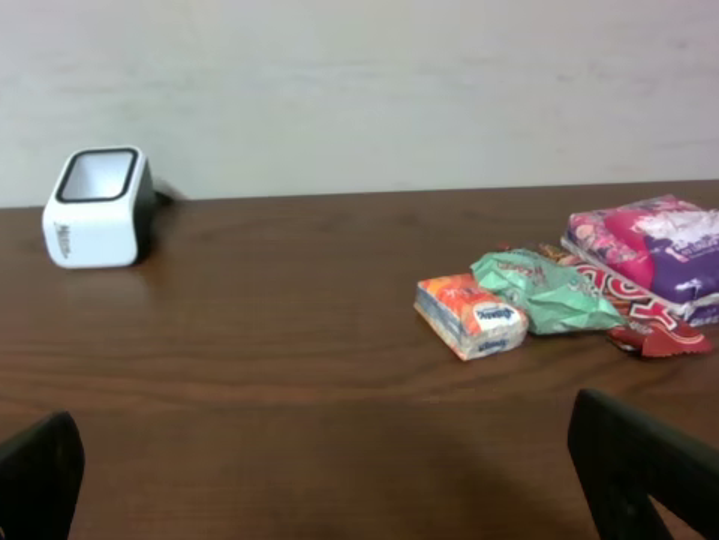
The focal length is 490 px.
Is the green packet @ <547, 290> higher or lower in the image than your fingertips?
The green packet @ <547, 290> is higher in the image.
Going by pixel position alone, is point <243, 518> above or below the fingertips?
Point <243, 518> appears below the fingertips in the photo.
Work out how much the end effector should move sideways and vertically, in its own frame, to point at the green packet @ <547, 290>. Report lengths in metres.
Go 0.169 m to the right and 0.089 m down.
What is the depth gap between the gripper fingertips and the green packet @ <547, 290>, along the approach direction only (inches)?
9.5 in along the approach axis.
